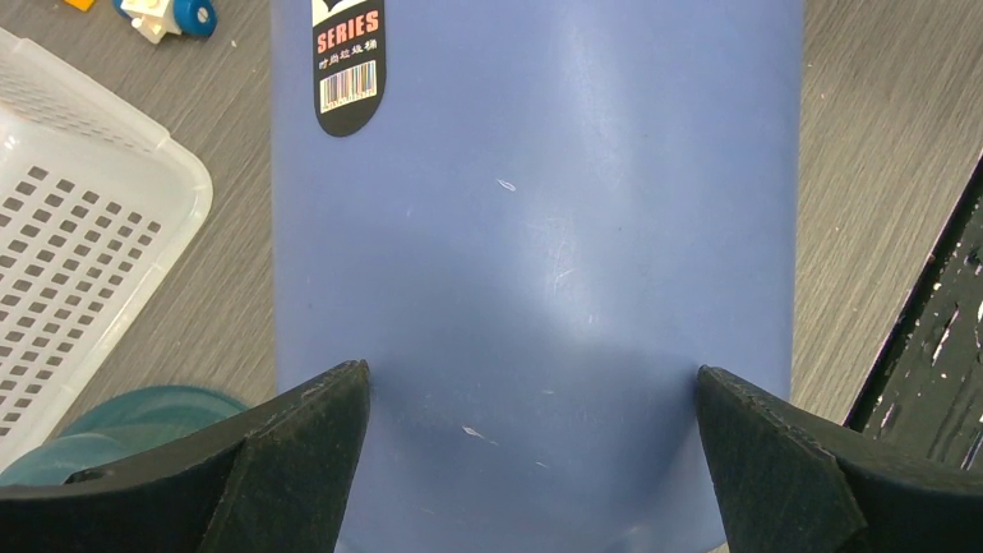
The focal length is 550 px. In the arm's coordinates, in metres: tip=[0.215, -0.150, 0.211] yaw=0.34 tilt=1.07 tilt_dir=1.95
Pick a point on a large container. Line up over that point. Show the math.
Large container: pixel (535, 152)
Going straight down, the gripper lands at: (531, 375)
Error right in the picture ~ 0.003 m
Error up in the picture ~ 0.055 m
Picture right, in the arm's axes = (cos(yaw), sin(yaw)) = (cos(0.34), sin(0.34)) = (0.943, 0.333)
Picture up, in the arm's axes = (-sin(yaw), cos(yaw)) = (-0.333, 0.943)
Move = error right * picture right + error up * picture up = 0.003 * (0.943, 0.333) + 0.055 * (-0.333, 0.943) = (-0.015, 0.053) m
New position = tip + move = (0.215, -0.150) + (-0.015, 0.053) = (0.200, -0.097) m
Distance to move = sqrt((-0.015)**2 + 0.053**2) = 0.055 m
Already lined up (within 0.02 m)? 0.055 >= 0.02, so no
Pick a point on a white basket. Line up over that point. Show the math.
White basket: pixel (102, 184)
Going straight down, the gripper lands at: (531, 375)
Error right in the picture ~ -0.267 m
Error up in the picture ~ 0.124 m
Picture right, in the arm's axes = (cos(yaw), sin(yaw)) = (cos(0.34), sin(0.34)) = (0.943, 0.333)
Picture up, in the arm's axes = (-sin(yaw), cos(yaw)) = (-0.333, 0.943)
Move = error right * picture right + error up * picture up = -0.267 * (0.943, 0.333) + 0.124 * (-0.333, 0.943) = (-0.293, 0.028) m
New position = tip + move = (0.215, -0.150) + (-0.293, 0.028) = (-0.078, -0.122) m
Distance to move = sqrt((-0.293)**2 + 0.028**2) = 0.294 m
Already lined up (within 0.02 m)? 0.294 >= 0.02, so no
